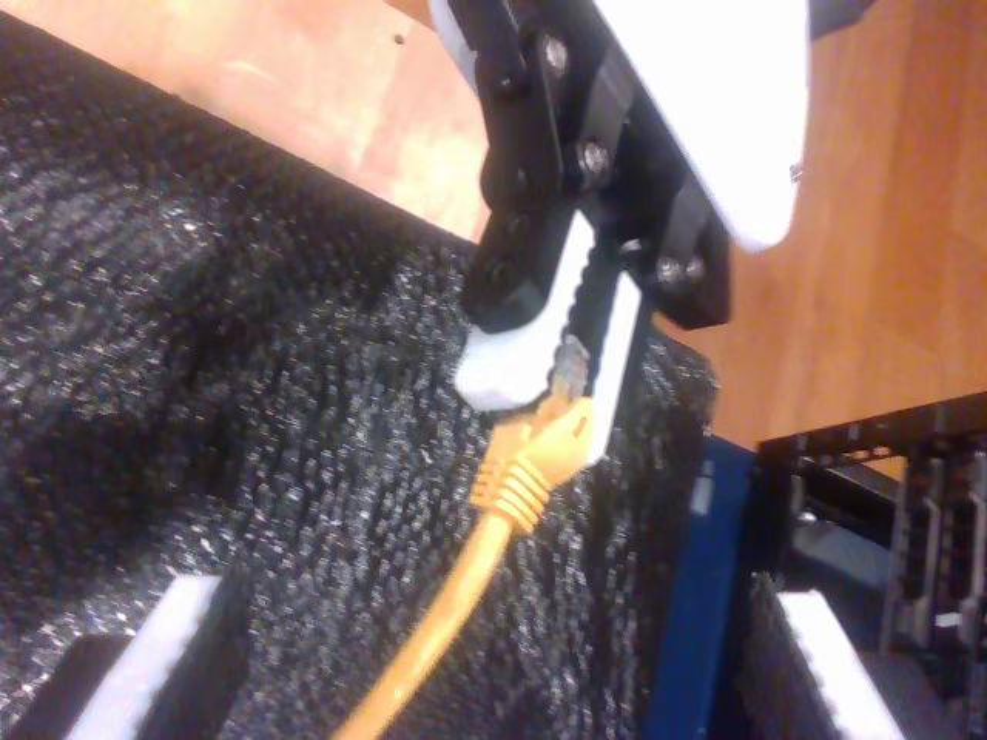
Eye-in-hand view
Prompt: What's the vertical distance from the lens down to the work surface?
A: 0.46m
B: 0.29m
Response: A

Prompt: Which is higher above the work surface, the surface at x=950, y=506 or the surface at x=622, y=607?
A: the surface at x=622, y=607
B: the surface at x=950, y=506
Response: B

